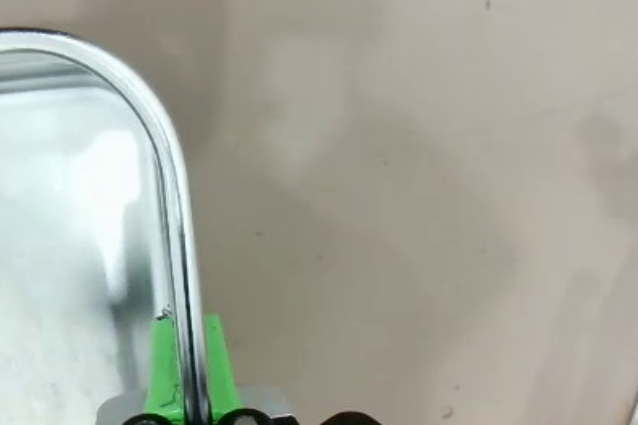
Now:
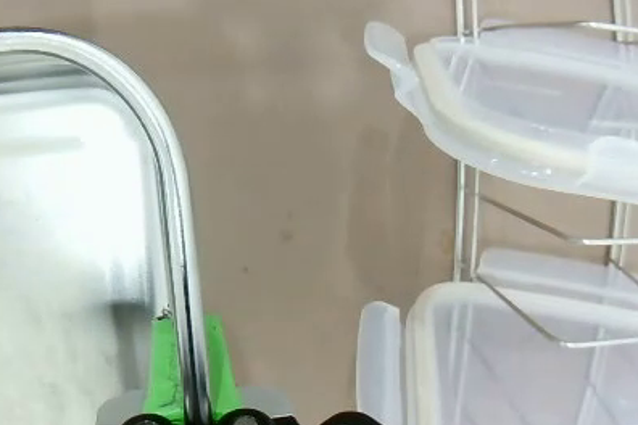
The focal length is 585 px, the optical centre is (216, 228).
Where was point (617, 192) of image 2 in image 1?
out of view
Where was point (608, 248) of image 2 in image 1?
out of view
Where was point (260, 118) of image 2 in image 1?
[444, 236]
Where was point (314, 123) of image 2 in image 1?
[519, 251]
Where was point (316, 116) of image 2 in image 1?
[522, 241]
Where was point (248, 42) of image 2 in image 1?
[447, 109]
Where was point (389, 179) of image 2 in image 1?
[588, 335]
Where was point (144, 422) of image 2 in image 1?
on the gripper
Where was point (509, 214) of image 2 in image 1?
out of view
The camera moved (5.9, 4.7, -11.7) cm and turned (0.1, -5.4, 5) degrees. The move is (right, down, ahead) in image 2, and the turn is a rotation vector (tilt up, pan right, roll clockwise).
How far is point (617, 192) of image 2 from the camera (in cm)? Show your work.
In image 1: out of view, so can't triangulate
Depth by eye ≈ 11.0 cm
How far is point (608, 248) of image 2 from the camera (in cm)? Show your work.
In image 1: out of view, so can't triangulate
Depth by eye ≈ 26.5 cm
